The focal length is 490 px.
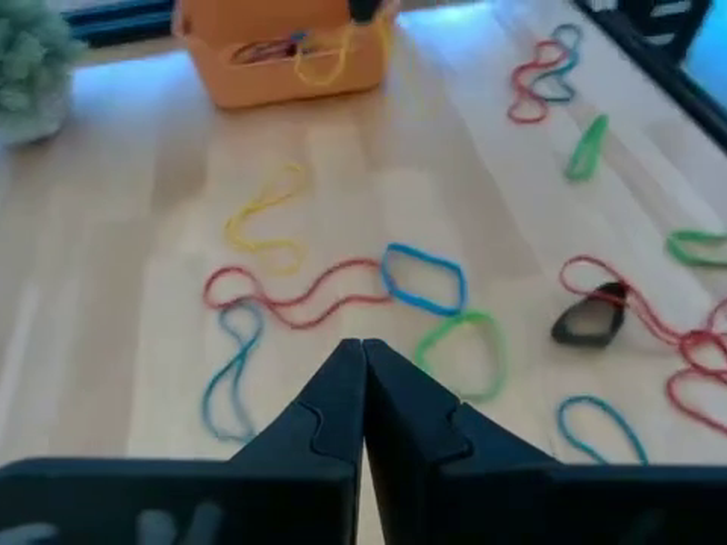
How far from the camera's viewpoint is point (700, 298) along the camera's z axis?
331 mm

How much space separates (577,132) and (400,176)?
160 mm

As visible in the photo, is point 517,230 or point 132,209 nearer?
point 517,230

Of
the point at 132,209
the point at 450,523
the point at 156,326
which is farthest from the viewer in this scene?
the point at 132,209

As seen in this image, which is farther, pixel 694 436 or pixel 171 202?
pixel 171 202

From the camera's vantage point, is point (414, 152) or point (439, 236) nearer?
point (439, 236)

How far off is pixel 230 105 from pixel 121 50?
0.701 ft

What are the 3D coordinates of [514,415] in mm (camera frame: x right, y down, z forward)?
(85, 81, 286)

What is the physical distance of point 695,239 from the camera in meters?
0.360

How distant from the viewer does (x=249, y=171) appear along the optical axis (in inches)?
16.63

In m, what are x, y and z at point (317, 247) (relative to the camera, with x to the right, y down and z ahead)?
(-0.036, -0.019, 0.367)

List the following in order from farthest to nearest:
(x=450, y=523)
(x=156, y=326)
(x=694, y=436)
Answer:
(x=156, y=326), (x=694, y=436), (x=450, y=523)

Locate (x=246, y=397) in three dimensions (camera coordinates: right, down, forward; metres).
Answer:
(-0.072, 0.077, 0.295)

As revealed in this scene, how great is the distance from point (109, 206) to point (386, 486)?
400mm

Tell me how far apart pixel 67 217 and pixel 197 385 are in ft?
0.696

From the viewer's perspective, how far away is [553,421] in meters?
0.283

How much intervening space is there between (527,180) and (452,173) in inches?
2.32

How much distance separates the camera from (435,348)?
31.3 cm

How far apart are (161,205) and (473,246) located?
25.5cm

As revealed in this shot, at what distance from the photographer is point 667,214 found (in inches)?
14.80

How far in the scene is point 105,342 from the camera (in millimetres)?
320

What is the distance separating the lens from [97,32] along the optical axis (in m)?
0.565

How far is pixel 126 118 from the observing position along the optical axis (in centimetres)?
47.8
